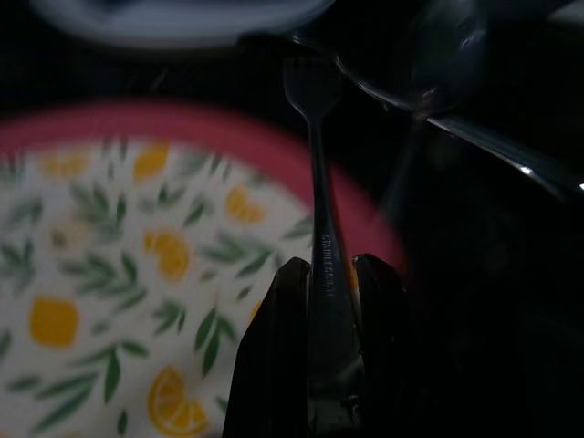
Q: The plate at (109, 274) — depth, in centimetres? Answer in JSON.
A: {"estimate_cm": 12.9}
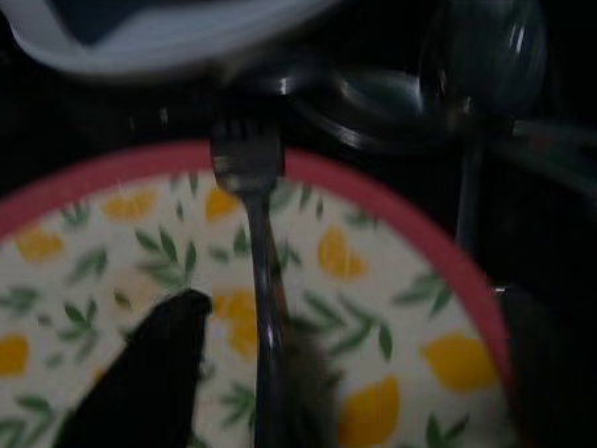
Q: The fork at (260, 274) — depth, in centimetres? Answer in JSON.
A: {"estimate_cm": 14.9}
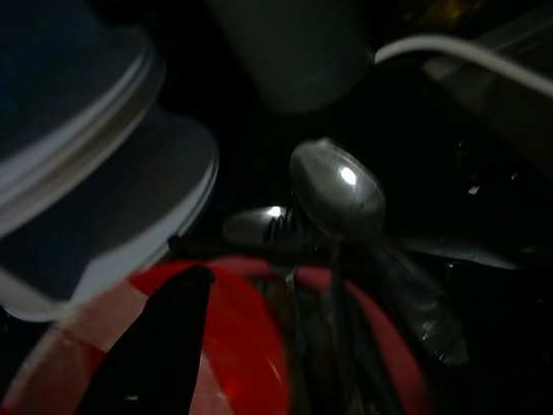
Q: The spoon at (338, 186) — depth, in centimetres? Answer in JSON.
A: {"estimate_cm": 22.8}
